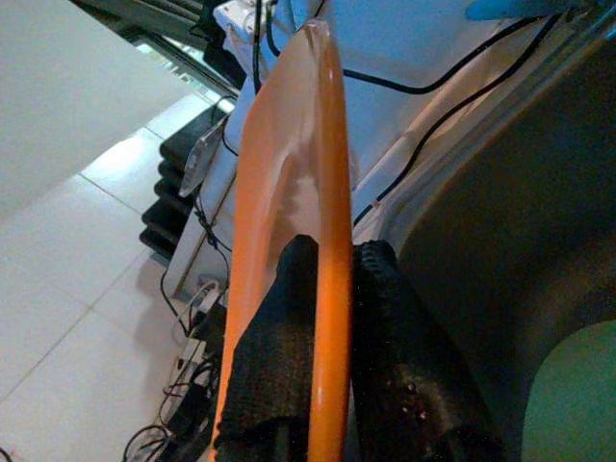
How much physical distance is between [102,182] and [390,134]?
862 millimetres

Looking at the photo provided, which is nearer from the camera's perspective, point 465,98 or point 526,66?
point 526,66

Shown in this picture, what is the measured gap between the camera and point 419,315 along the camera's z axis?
64 mm

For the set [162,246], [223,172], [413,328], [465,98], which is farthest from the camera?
[162,246]

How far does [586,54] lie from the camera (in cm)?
26.7

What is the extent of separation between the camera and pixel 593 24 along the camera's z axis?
10.73 inches

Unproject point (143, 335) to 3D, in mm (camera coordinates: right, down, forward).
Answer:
(-374, 253, 876)

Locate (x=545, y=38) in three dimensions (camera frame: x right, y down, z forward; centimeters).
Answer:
(20.5, -16.1, 32.9)

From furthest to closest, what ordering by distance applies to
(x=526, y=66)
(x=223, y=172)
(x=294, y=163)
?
1. (x=223, y=172)
2. (x=526, y=66)
3. (x=294, y=163)

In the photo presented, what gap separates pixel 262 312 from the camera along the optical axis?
6.9 centimetres

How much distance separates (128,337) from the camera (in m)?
0.863

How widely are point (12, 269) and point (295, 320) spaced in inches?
39.93

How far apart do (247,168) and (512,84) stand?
26.4cm

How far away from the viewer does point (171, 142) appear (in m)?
0.691

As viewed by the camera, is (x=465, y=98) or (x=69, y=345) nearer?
(x=465, y=98)

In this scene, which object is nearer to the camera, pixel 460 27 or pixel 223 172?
pixel 460 27

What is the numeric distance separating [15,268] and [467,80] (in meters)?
0.958

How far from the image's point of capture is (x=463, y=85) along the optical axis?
39.0 cm

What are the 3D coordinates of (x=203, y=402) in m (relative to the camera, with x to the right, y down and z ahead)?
(-0.170, 0.292, 0.627)

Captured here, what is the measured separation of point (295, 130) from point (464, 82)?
30.4 centimetres

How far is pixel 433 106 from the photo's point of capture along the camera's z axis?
0.422 metres

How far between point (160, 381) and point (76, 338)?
0.201m

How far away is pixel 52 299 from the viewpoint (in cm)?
84.3
